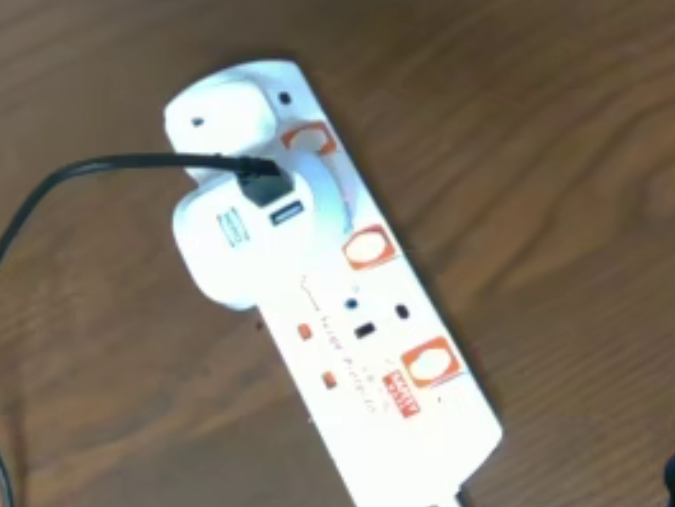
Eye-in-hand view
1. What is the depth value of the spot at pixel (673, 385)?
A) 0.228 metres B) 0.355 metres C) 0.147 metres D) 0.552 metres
B) 0.355 metres
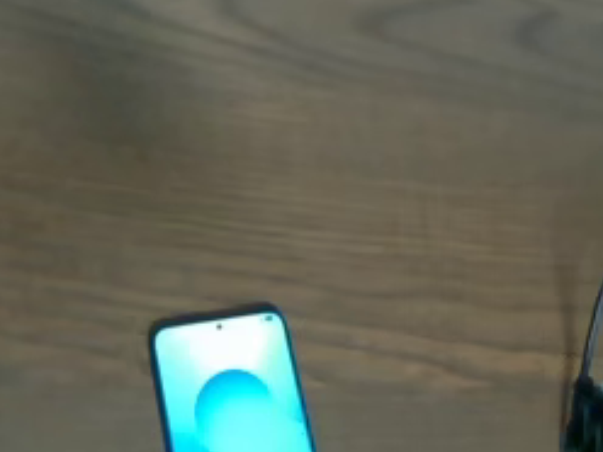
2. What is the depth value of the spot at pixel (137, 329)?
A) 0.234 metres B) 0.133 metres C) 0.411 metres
C) 0.411 metres
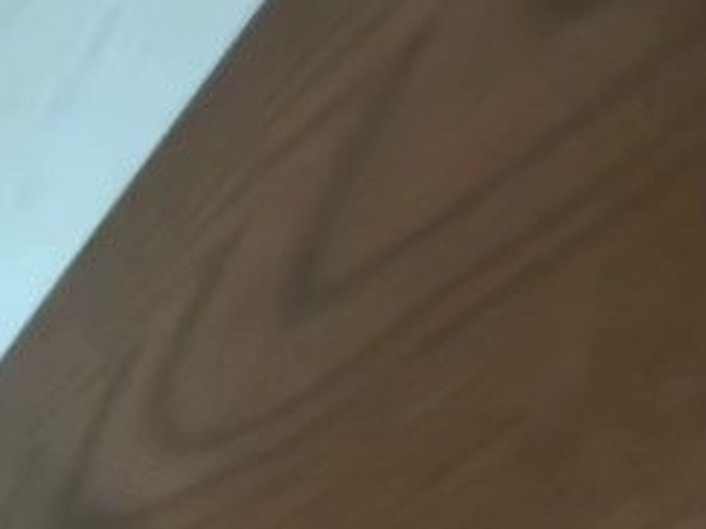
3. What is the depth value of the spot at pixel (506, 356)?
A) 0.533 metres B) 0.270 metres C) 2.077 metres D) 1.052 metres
B) 0.270 metres
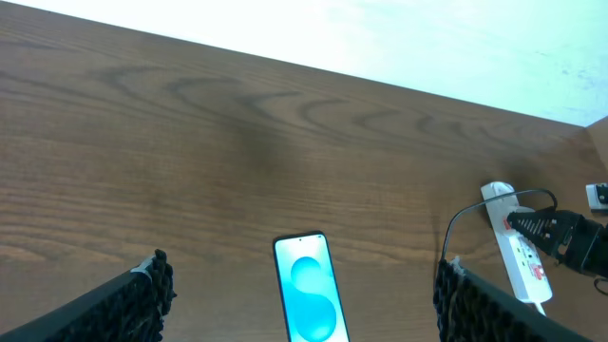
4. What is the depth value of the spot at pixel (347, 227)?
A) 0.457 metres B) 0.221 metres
A) 0.457 metres
